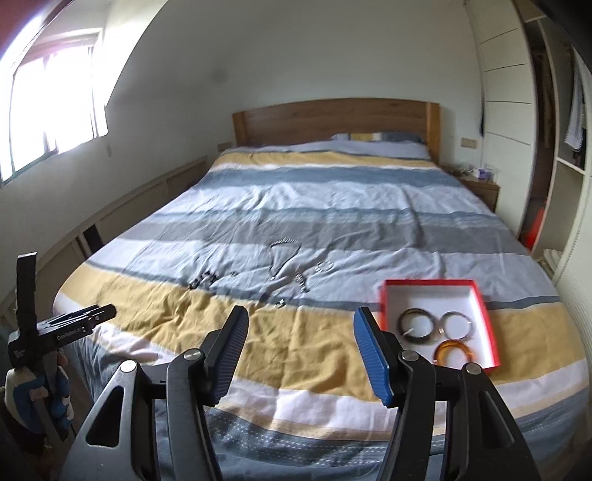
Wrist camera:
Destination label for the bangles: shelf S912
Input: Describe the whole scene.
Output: A bedroom with a large bed is seen from a gripper's viewpoint, with two dark gripper fingers in the foreground. Small pieces of jewelry lie on the striped bedding beside a red-edged box holding three rings that look like bangles. A window is on the left and a wardrobe is on the right.
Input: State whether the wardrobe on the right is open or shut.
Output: Open
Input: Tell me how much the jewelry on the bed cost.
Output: The photo can't show what the jewelry cost.
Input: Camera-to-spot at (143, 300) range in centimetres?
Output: 48.5 centimeters
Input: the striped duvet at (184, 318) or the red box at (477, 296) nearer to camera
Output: the red box
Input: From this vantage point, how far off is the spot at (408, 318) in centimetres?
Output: 38.7 centimeters
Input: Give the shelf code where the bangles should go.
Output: Shelf S912
